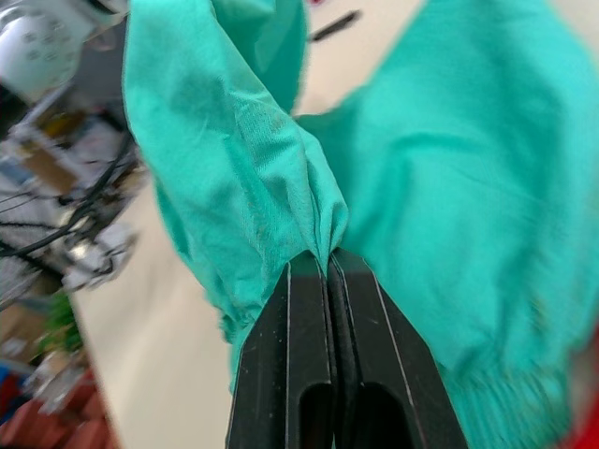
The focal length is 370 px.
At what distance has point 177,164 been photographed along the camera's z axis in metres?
0.126

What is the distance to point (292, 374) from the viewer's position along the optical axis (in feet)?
0.189

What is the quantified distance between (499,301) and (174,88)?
0.426ft

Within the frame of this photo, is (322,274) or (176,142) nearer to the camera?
(322,274)

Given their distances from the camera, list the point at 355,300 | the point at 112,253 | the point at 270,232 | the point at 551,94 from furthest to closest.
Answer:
the point at 112,253 → the point at 551,94 → the point at 270,232 → the point at 355,300

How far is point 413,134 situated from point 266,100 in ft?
0.401

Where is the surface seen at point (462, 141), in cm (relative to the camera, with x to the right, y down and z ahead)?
(8.6, -4.3, 19.3)

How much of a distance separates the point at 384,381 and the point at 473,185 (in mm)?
140

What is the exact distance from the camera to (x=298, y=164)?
0.100 m

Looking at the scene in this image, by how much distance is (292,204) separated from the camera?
0.319 feet

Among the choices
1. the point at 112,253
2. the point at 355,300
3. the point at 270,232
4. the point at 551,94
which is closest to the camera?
the point at 355,300

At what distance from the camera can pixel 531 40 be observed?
0.617 ft

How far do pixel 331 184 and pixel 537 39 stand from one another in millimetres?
167

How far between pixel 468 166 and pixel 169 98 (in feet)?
0.464

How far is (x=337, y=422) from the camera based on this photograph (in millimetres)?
62

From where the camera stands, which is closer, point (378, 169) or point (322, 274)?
point (322, 274)

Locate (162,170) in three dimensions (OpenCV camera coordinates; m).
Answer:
(-0.049, -0.018, 0.129)

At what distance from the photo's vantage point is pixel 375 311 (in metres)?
0.069

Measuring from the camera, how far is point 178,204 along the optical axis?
0.128 m

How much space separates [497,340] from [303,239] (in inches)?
2.68

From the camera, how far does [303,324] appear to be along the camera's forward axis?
65 mm

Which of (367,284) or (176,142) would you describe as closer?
(367,284)

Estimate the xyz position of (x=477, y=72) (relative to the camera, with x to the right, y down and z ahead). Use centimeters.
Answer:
(10.0, -8.5, 20.5)
